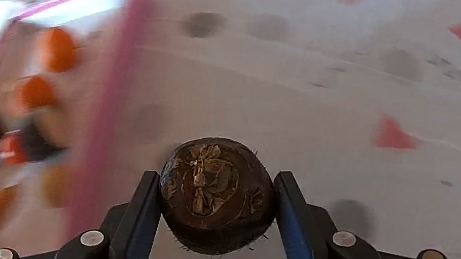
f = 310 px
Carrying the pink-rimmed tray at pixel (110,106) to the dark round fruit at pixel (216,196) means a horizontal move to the right in the frame.
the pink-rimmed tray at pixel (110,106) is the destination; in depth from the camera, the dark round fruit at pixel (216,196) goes farther
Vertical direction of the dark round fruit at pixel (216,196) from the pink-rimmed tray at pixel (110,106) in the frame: down
